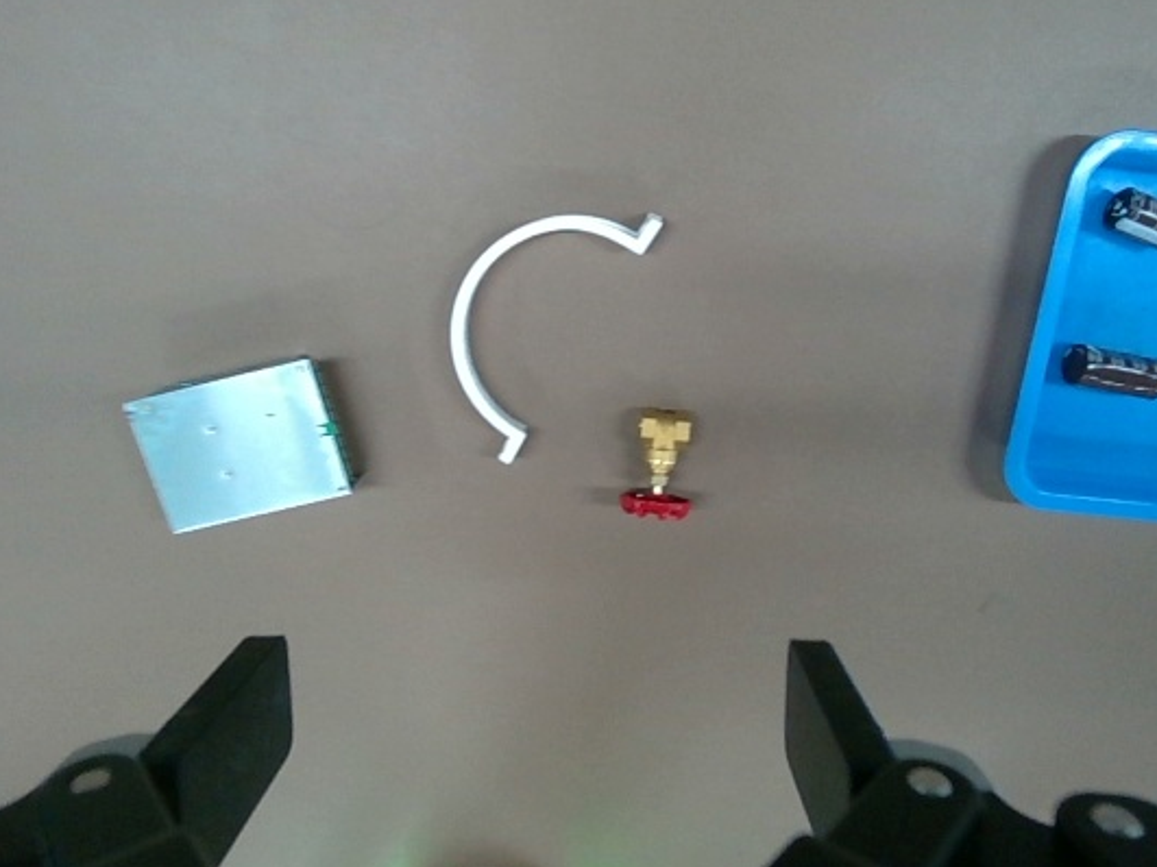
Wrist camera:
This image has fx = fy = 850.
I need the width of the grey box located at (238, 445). Edge to edge, the grey box located at (238, 445) spans 136 mm.
